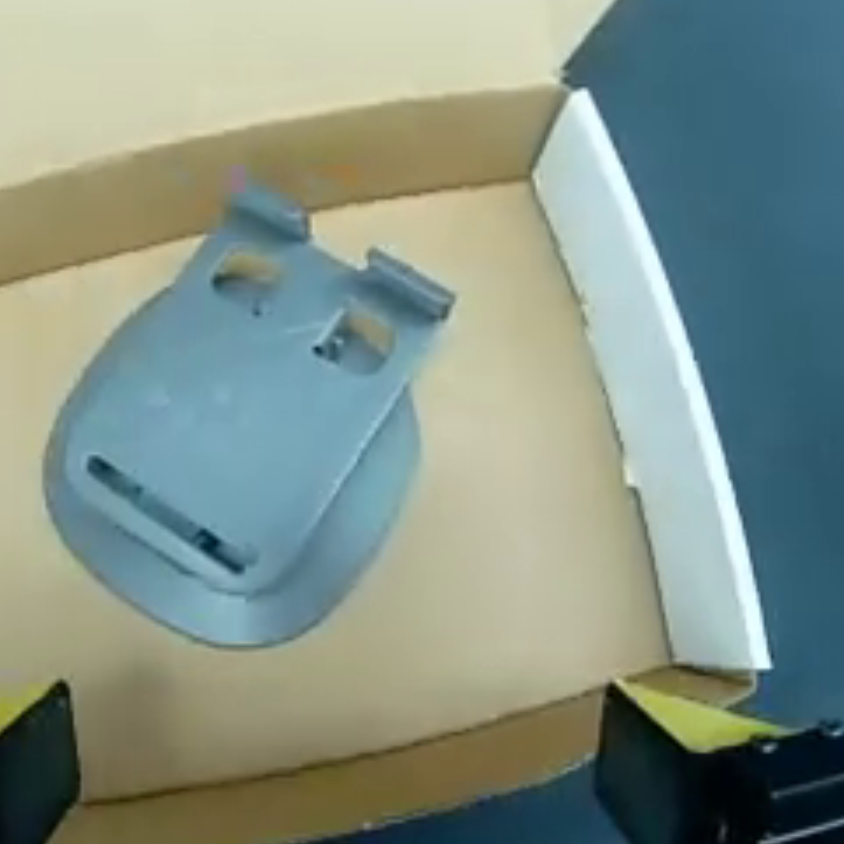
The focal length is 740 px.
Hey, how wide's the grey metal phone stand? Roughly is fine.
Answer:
About 8 cm
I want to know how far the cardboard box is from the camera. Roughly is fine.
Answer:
About 14 cm
